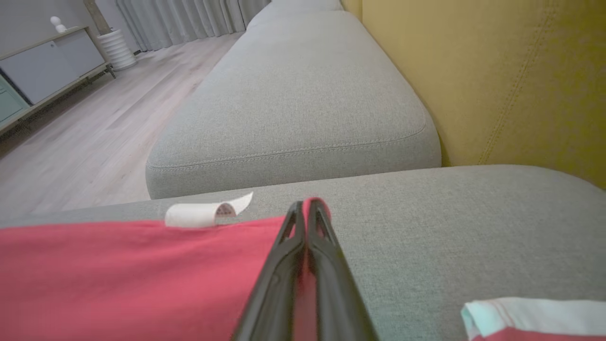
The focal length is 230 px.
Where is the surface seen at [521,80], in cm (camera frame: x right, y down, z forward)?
(25.8, -12.9, 26.4)

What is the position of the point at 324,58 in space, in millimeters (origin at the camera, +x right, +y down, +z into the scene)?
(50, -319, 567)

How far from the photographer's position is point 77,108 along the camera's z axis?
186.9cm

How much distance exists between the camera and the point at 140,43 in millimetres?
3027

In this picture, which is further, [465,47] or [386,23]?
[386,23]

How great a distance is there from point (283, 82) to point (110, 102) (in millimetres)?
2030

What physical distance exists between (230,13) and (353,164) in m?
3.370

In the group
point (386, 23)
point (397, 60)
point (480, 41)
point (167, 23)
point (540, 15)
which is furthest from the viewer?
point (167, 23)

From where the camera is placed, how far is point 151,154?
0.439 metres

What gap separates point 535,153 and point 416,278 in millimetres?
295

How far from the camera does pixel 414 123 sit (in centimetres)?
37.6

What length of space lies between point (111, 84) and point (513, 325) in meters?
3.040

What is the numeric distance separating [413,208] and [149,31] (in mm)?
4013

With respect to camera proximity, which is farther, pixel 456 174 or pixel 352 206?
pixel 456 174

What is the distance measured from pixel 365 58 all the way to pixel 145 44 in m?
3.740

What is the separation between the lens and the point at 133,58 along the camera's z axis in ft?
8.510

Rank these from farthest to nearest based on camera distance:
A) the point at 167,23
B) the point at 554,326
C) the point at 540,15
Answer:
1. the point at 167,23
2. the point at 540,15
3. the point at 554,326

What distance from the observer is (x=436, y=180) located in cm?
25.7

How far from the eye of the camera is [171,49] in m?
2.860

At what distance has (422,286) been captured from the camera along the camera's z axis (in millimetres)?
162

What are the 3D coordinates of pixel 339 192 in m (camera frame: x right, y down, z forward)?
(0.040, 0.003, 0.261)

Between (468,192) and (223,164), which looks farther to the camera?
(223,164)

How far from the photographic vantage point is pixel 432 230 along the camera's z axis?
197 mm
